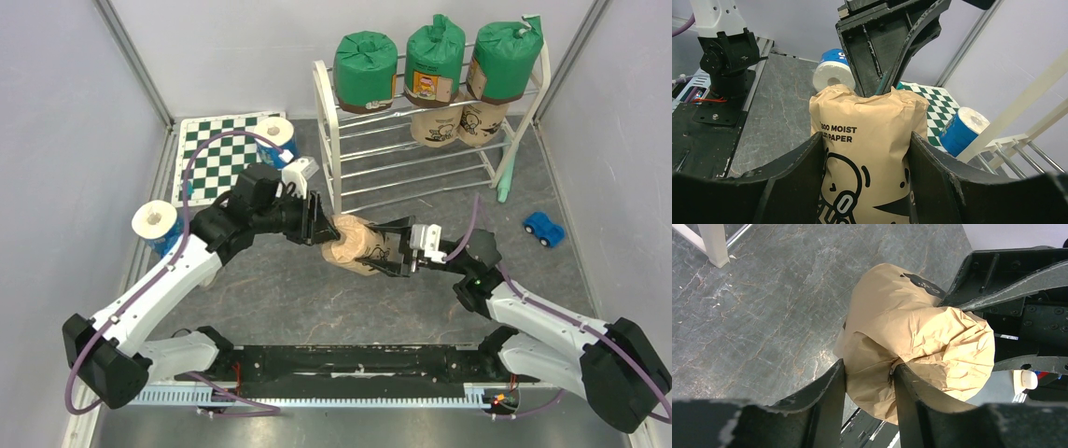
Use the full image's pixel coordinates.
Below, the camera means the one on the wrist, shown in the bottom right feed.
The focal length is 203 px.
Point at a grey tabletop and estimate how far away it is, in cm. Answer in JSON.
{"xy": [765, 308], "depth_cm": 31.3}
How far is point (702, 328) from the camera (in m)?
0.271
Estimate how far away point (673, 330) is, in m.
0.255
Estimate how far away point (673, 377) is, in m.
0.255
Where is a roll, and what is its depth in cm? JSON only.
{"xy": [915, 330], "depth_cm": 12.1}
